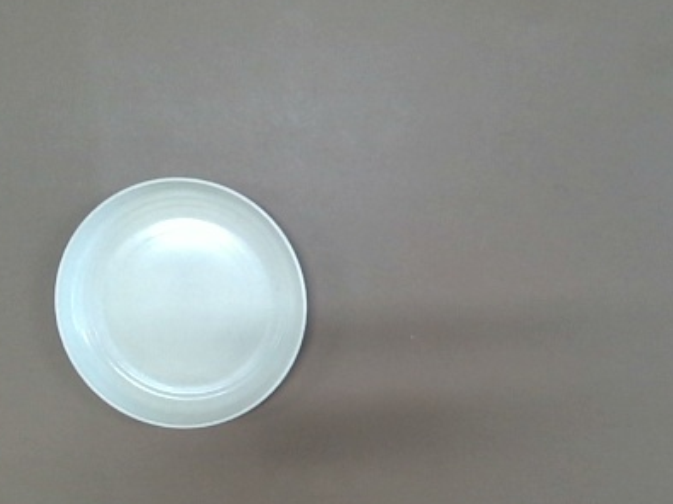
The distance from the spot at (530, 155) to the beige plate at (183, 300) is 30 cm.
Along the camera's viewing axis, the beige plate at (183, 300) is 53 cm out.
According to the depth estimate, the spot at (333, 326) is 54 cm from the camera.
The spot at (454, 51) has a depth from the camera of 53 cm.
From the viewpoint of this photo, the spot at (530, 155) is 54 cm away.
